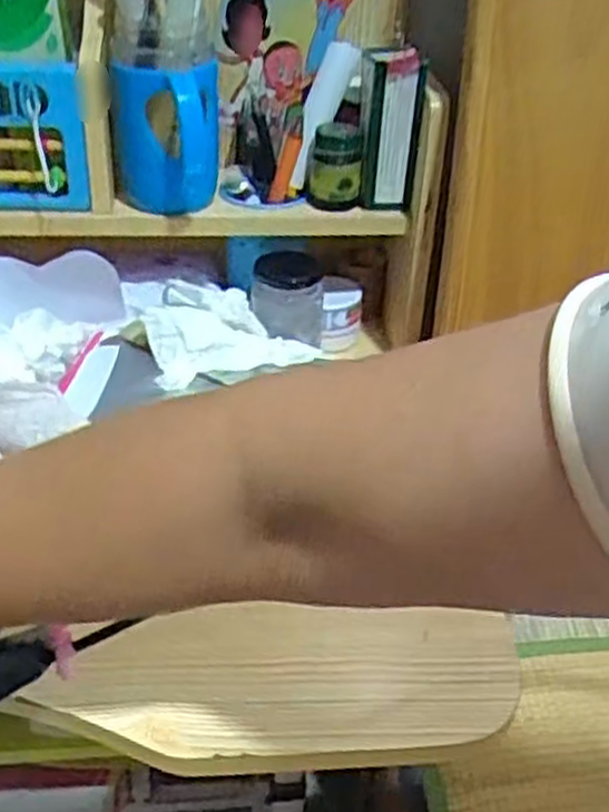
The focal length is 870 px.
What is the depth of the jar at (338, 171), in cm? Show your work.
Opposite edges: (337, 121), (332, 211)
Physical span ~ 6.4 cm
Apparent span = sqrt((337 - 332)**2 + (211 - 121)**2) = 90 px
Depth = focal length * physical span / apparent span = 870 * 6.4 / 90 = 61.9 cm
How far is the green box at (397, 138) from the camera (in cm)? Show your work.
Opposite edges: (395, 49), (390, 210)
Physical span ~ 11.1 cm
Apparent span = sqrt((395 - 390)**2 + (210 - 49)**2) = 161 px
Depth = focal length * physical span / apparent span = 870 * 11.1 / 161 = 60.0 cm
